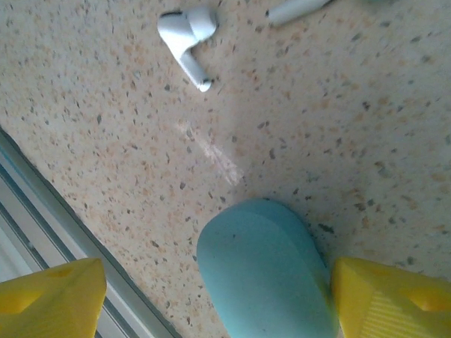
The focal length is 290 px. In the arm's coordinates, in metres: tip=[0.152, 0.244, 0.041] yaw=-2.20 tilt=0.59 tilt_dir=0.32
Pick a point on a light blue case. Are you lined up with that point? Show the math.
Light blue case: at (265, 273)
Where the gripper would land: (224, 265)
Gap right in the picture ≈ 0.014 m
Gap up in the picture ≈ 0.001 m
Picture right, in the arm's axes = (cos(yaw), sin(yaw)) = (cos(-2.20), sin(-2.20)) = (-0.589, -0.808)
Picture up, in the arm's axes = (-sin(yaw), cos(yaw)) = (0.808, -0.589)
Move = gap right × picture right + gap up × picture up = 0.014 × (-0.589, -0.808) + 0.001 × (0.808, -0.589) = (-0.007, -0.012) m
New position = tip + move = (0.152, 0.244) + (-0.007, -0.012) = (0.145, 0.232) m
Distance to move = √((-0.007)² + (-0.012)²) = 0.014 m
Lined up (within 0.02 m)? 0.014 < 0.02, so yes
